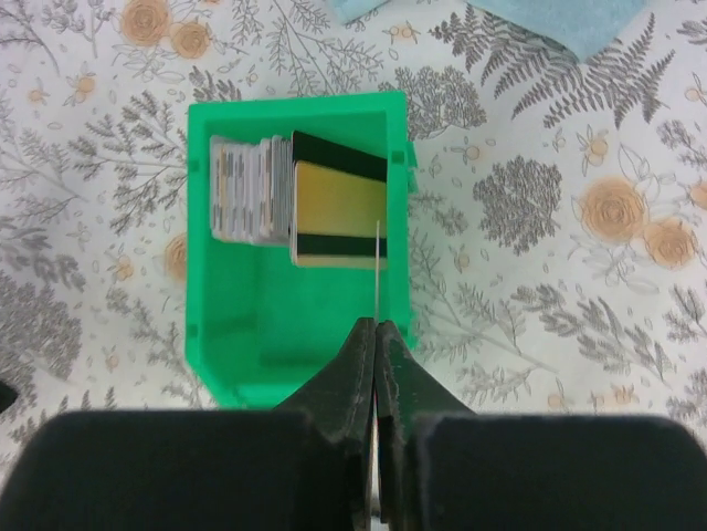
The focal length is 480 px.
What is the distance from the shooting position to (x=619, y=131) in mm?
300

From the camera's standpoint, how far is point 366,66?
33.1 cm

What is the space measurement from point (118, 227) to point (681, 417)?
402 millimetres

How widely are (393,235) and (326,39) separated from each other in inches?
6.92

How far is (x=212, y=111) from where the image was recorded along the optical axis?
26.3 centimetres

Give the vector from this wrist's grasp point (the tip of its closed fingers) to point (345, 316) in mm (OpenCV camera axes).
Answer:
(-12, 15, 174)

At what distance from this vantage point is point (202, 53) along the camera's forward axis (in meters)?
0.352

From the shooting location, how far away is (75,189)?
0.364 meters

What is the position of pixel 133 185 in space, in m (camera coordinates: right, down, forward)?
(-0.160, -0.058, 0.356)

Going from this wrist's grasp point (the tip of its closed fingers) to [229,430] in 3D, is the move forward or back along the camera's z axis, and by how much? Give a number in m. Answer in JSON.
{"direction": "back", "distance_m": 0.116}

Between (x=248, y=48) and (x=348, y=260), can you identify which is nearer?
(x=348, y=260)

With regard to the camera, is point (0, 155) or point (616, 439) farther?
point (0, 155)

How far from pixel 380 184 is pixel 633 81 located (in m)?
0.179

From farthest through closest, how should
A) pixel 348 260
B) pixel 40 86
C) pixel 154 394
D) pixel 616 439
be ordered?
pixel 40 86, pixel 154 394, pixel 348 260, pixel 616 439

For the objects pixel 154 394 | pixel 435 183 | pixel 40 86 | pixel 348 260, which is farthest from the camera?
pixel 40 86

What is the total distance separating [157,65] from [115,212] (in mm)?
112

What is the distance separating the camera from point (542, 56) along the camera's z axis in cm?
31.1

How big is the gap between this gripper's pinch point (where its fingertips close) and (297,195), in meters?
0.125

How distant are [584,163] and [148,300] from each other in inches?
12.38

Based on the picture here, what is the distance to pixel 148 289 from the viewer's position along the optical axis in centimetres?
35.0

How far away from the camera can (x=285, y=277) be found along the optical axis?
33.0 cm

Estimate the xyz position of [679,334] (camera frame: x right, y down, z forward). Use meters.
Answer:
(0.206, 0.044, 0.288)

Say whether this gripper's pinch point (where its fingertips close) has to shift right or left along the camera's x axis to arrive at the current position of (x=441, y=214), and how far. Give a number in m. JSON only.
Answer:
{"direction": "right", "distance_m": 0.052}

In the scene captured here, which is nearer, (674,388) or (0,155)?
(674,388)

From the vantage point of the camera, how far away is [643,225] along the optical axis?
0.295 m

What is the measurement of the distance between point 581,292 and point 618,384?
62 millimetres

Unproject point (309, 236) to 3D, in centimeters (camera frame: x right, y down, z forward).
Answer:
(-2.3, -1.6, 25.9)
